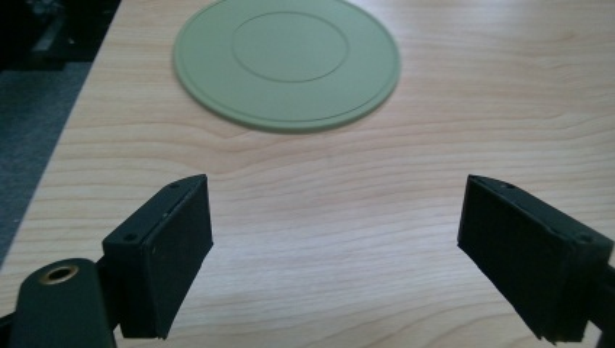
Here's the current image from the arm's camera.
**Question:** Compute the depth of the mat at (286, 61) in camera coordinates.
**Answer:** 0.213 m

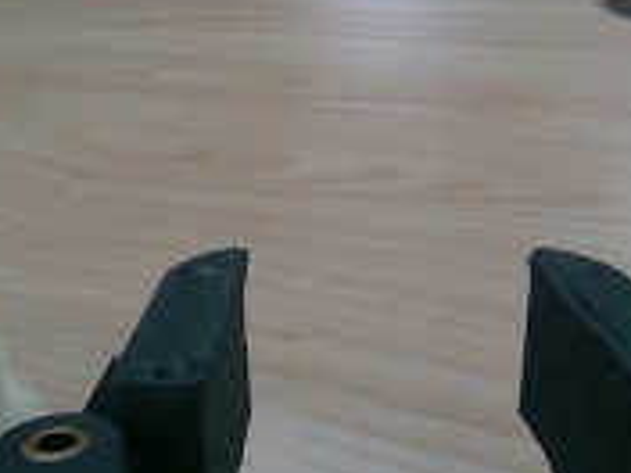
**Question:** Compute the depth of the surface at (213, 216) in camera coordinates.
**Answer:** 0.335 m

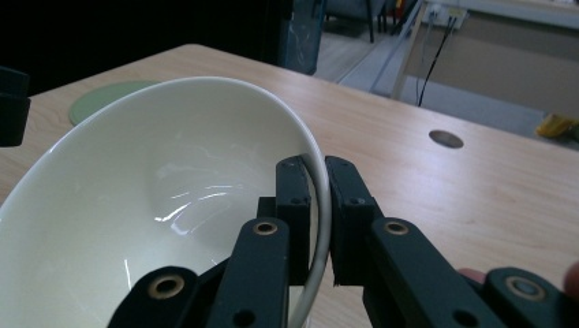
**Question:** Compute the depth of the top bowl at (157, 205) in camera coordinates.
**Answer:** 0.171 m

